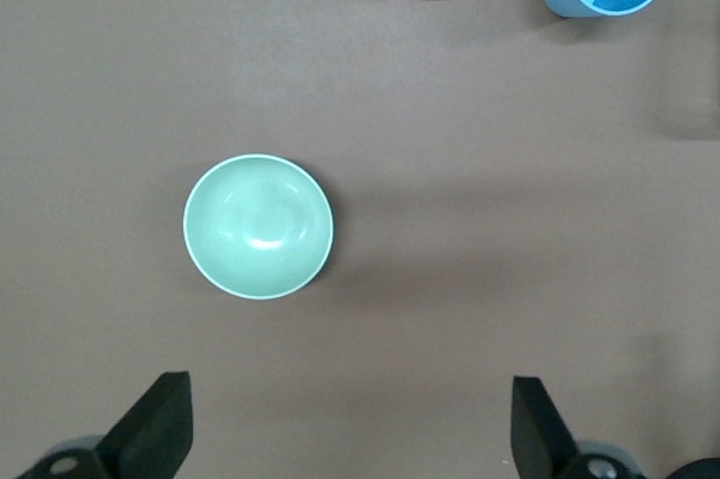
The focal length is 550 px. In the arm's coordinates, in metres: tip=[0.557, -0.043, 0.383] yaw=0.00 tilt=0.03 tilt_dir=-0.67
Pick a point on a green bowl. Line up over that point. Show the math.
Green bowl: at (258, 216)
Going straight down, the gripper lands at: (369, 198)
Error right in the picture ≈ -0.110 m
Error up in the picture ≈ -0.015 m
Picture right, in the arm's axes = (cos(yaw), sin(yaw)) = (cos(0.00), sin(0.00)) = (1.000, 0.000)
Picture up, in the arm's axes = (-sin(yaw), cos(yaw)) = (0.000, 1.000)
Move = error right × picture right + error up × picture up = -0.110 × (1.000, 0.000) + (-0.015) × (0.000, 1.000) = (-0.110, -0.015) m
New position = tip + move = (0.557, -0.043) + (-0.110, -0.015) = (0.447, -0.058) m
Length of the move = √((-0.110)² + (-0.015)²) = 0.111 m
Lined up to begin with (within 0.02 m)? 0.111 ≥ 0.02, so no
